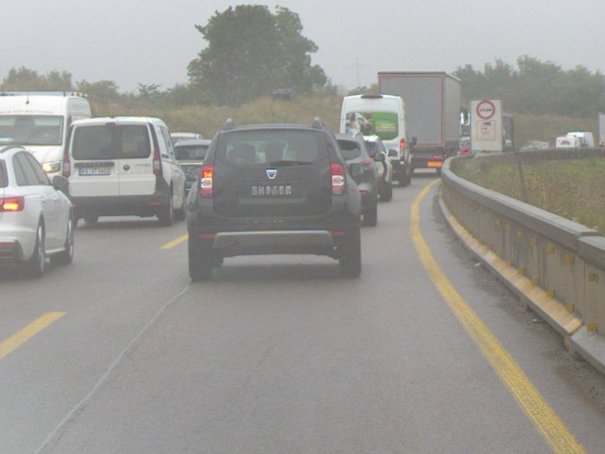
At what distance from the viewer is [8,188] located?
25.2 m

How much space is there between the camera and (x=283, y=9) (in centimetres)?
2498

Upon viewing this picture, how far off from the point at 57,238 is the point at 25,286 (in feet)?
2.30

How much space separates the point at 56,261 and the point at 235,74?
2.80 m

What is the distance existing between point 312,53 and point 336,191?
248 inches

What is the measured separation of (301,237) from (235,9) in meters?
2.37

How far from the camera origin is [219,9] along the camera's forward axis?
24963mm

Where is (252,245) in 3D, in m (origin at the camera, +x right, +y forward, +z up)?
(-0.50, 25.18, -0.18)

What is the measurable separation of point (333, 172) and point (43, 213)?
2.99 m

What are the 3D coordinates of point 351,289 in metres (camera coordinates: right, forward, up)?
(0.49, 24.94, -0.62)

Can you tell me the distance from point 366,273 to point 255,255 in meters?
1.15

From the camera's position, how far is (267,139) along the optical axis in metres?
25.1

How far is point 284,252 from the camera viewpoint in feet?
84.6

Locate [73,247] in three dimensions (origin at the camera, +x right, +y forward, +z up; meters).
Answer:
(-2.51, 27.21, -0.21)

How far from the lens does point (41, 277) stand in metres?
25.3

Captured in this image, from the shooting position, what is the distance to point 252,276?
82.5ft

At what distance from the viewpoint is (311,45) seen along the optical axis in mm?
31009

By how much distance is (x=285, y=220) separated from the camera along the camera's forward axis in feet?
81.9
